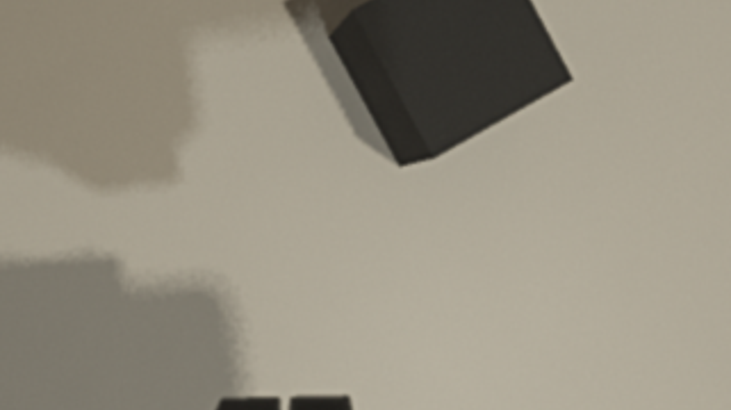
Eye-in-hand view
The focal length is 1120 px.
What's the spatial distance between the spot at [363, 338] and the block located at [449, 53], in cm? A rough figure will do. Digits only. 6
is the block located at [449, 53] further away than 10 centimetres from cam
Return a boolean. True
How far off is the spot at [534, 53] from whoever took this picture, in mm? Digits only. 210
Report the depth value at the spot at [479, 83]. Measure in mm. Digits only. 208
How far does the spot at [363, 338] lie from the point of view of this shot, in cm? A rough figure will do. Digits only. 23
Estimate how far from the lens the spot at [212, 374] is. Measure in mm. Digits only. 229
